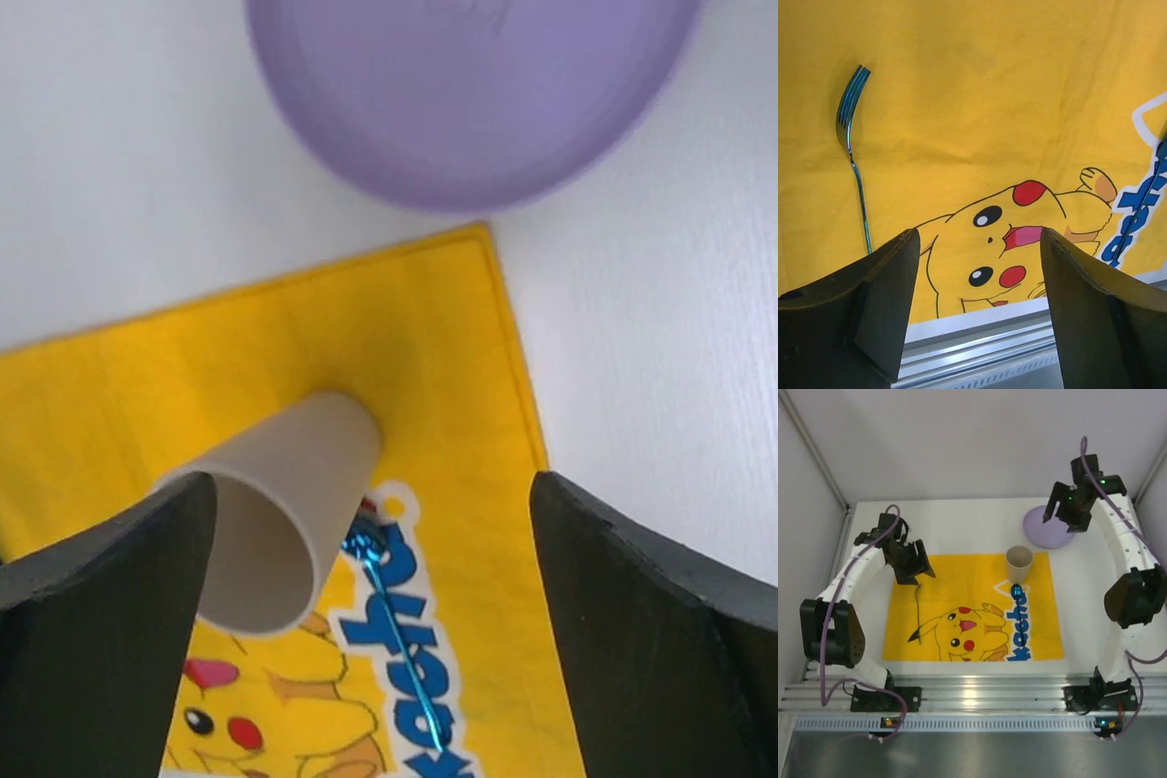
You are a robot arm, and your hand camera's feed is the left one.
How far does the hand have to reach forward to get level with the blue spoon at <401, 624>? 7.2 centimeters
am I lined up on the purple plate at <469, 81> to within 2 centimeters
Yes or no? no
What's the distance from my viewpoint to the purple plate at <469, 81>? 29.4 centimeters
